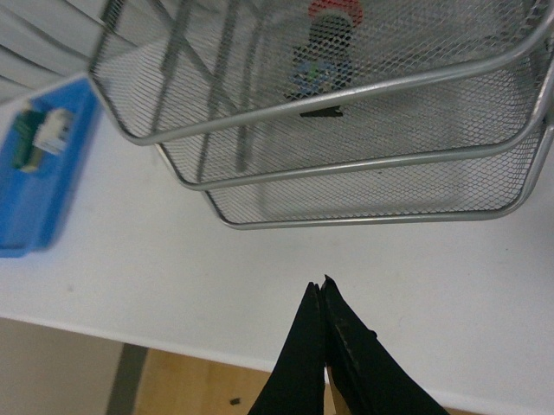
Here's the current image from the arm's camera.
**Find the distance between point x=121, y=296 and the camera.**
41.2 centimeters

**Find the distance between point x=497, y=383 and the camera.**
22.1 centimeters

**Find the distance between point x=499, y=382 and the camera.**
22.1 centimeters

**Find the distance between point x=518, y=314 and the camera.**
22.7 centimeters

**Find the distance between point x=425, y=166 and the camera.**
28.3 centimeters

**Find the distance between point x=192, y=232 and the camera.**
38.7 centimeters

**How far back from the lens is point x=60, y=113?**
57.6 centimeters

